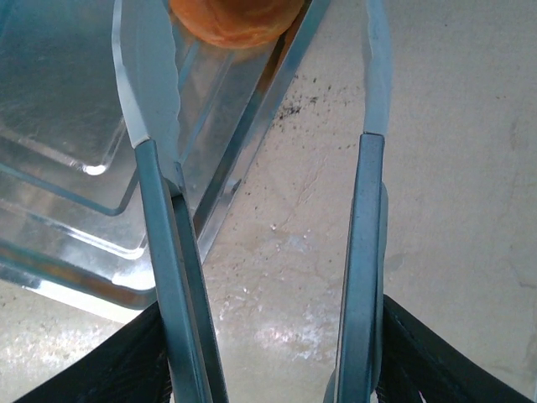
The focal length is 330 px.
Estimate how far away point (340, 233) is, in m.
0.252
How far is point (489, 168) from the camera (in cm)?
26.1
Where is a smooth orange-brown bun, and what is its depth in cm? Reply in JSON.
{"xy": [233, 24], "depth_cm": 18.3}
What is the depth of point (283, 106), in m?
0.230
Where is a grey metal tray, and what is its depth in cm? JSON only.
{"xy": [73, 243], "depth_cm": 22.4}
